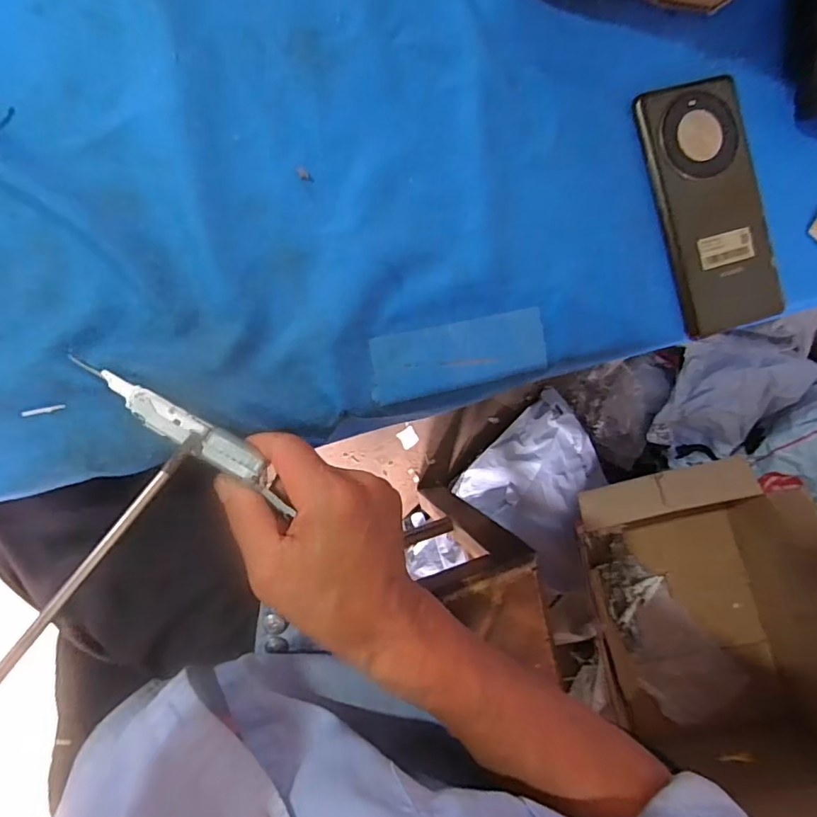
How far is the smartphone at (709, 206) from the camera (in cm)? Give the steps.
Edge pixels: (679, 86), (737, 328)
True span across the line of sight ≈ 16.9 cm
Apparent span = √((737 − 679)² + (328 − 86)²) = 249 px
Focal length ≈ 520 px
Distance = focal length × true span / apparent span = 520 × 16.9 / 249 = 35.3 cm
